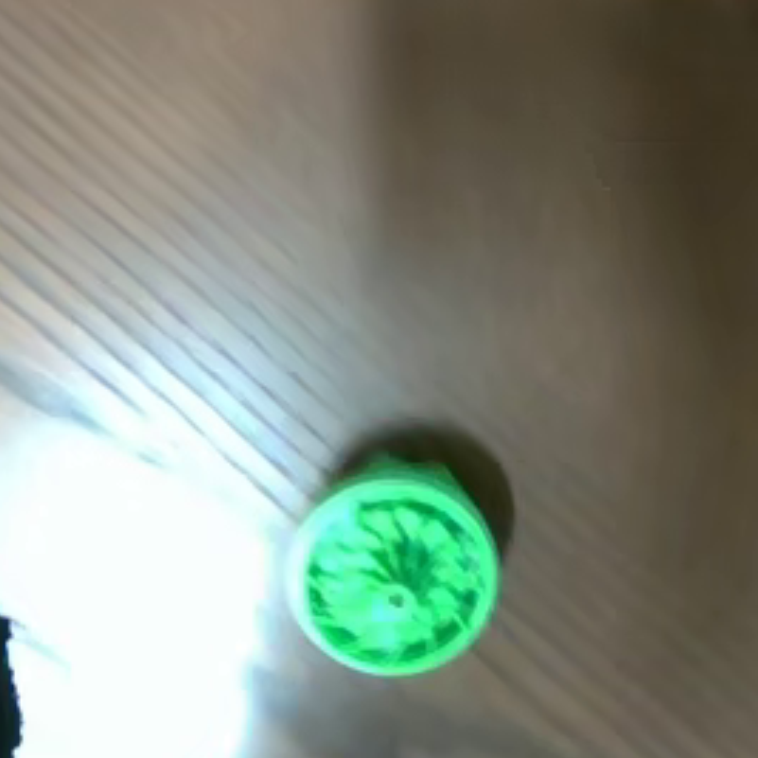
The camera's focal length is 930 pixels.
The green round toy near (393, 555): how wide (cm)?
My estimate is 5.1 centimetres.
